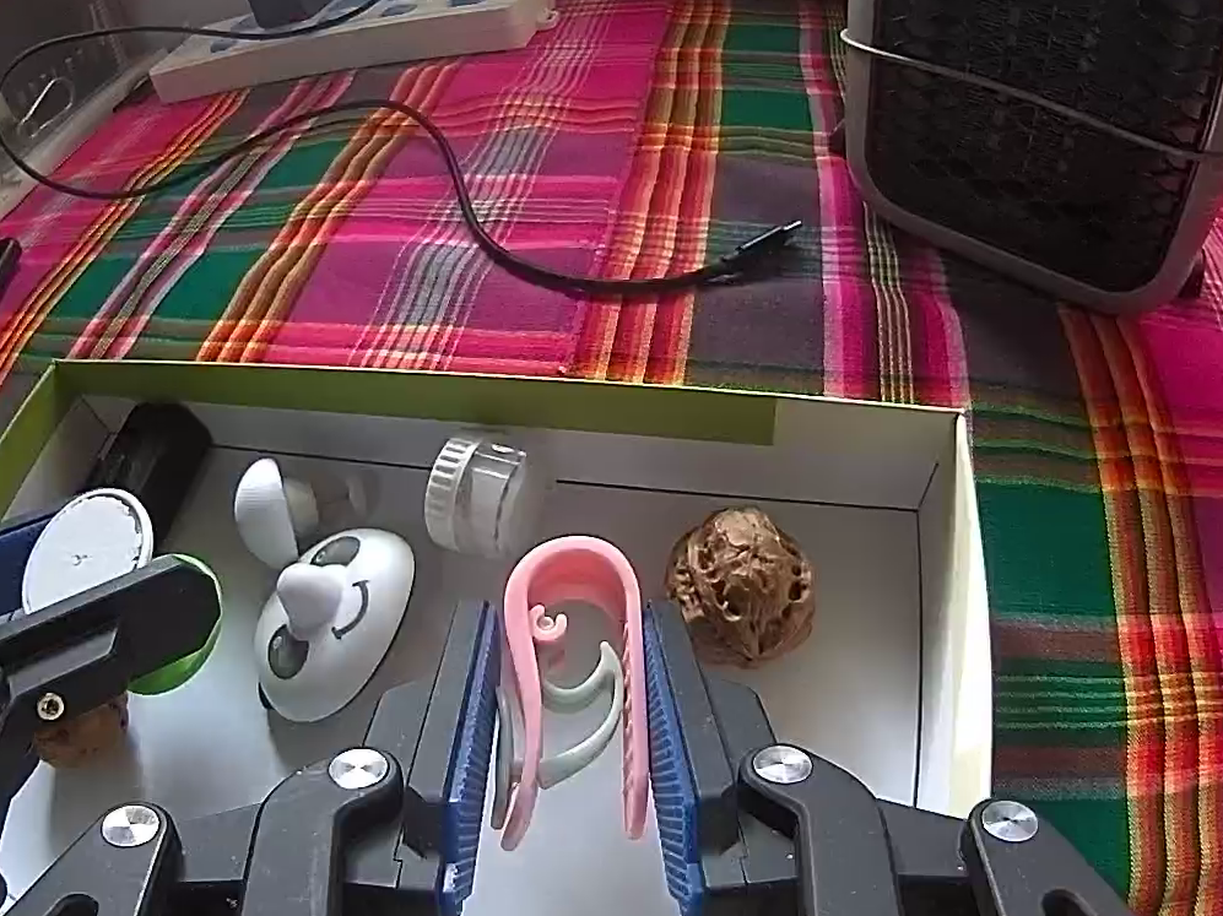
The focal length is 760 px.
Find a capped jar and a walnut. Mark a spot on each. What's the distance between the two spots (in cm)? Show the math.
Capped jar: at (480, 494), depth ≈ 14.8 cm
Walnut: at (743, 592), depth ≈ 12.4 cm
Difference across the image ≈ 4.9 cm
Depth difference = 14.8 - 12.4 = 2.4 cm
Total distance = √(difference across the image² + depth difference²) = √(4.9² + 2.4²) = 5.5 cm
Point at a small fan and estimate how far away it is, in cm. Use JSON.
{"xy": [320, 617], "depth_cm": 13.7}
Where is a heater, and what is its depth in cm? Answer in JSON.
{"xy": [1056, 65], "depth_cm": 14.0}
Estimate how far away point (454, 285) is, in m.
0.224
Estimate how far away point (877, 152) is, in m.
0.192
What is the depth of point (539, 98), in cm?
29.9
